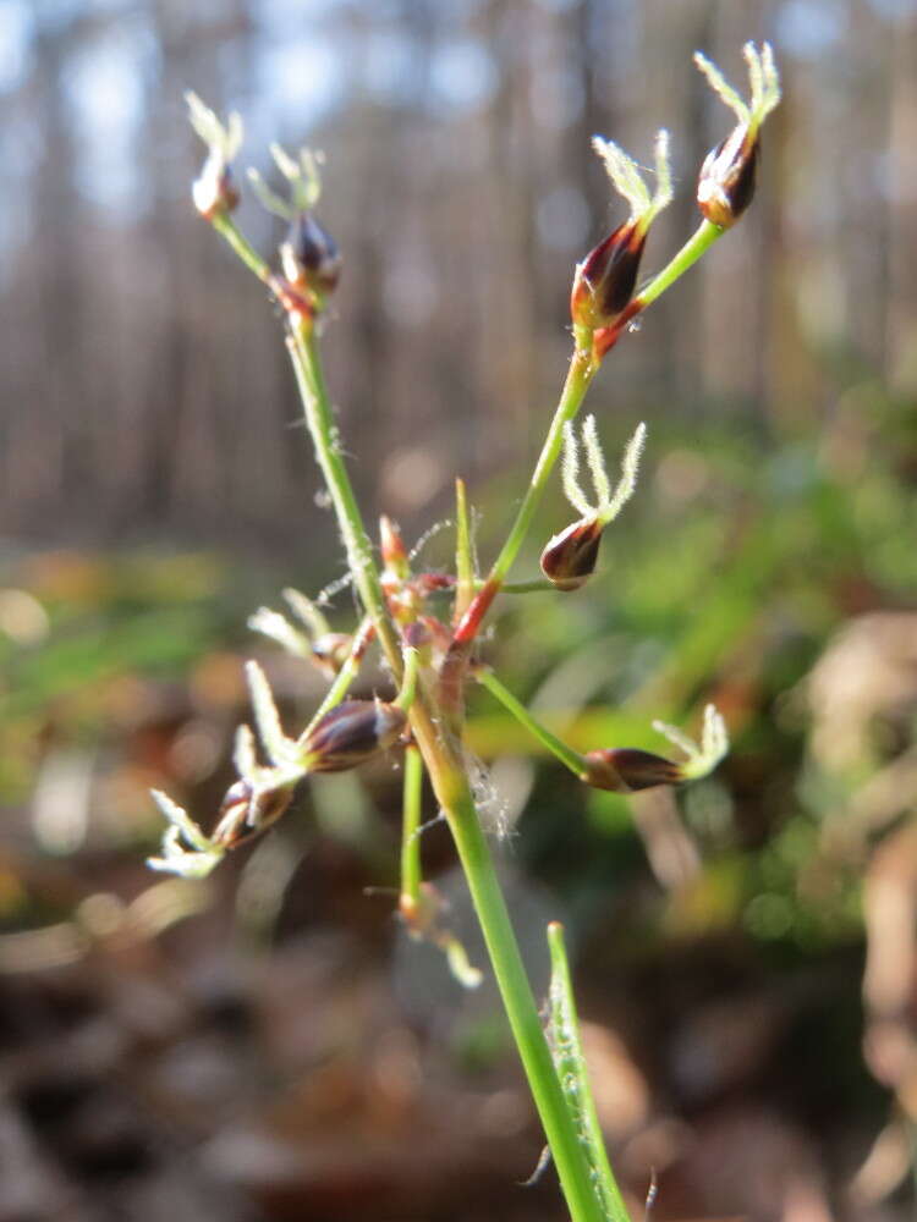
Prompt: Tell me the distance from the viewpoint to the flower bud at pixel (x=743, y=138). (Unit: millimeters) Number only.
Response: 61

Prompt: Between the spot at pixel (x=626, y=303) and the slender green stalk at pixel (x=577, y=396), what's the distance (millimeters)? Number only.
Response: 4

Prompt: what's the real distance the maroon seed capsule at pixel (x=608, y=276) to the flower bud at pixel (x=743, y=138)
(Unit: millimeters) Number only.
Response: 6

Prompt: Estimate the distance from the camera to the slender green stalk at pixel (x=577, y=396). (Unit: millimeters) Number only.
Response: 60

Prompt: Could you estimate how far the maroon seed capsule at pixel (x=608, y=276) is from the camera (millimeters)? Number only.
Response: 61

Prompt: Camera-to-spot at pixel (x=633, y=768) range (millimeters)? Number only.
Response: 63

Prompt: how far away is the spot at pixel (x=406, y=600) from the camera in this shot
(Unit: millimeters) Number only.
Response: 65

